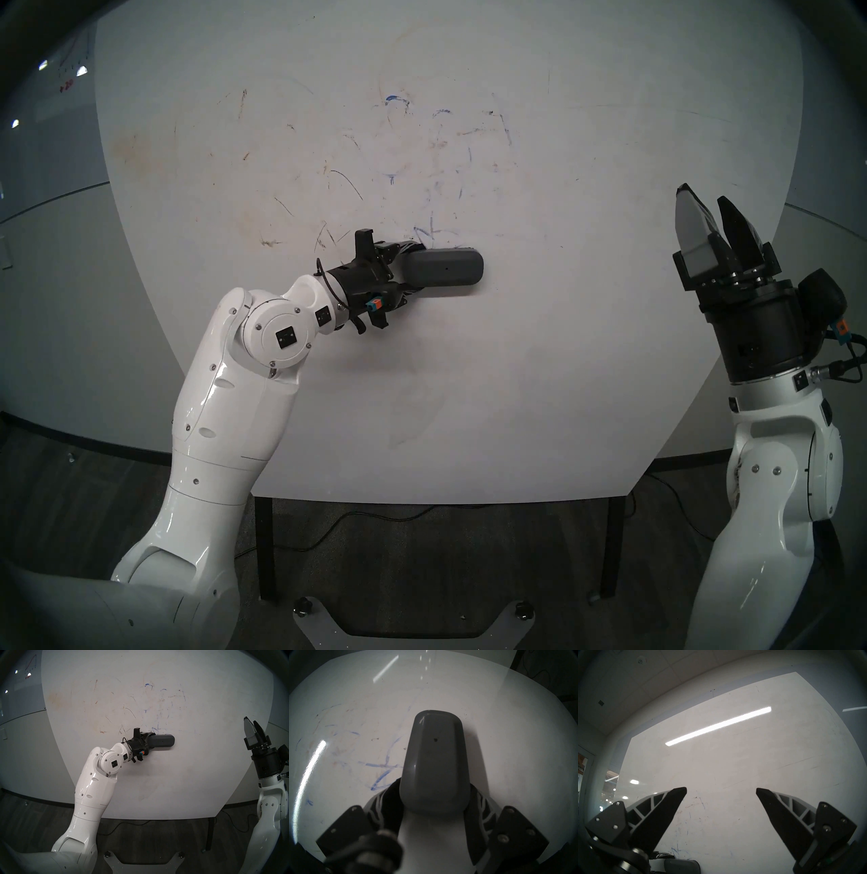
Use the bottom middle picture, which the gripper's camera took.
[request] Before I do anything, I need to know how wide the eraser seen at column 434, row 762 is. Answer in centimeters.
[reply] 6.0
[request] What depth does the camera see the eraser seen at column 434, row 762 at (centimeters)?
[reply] 9.6
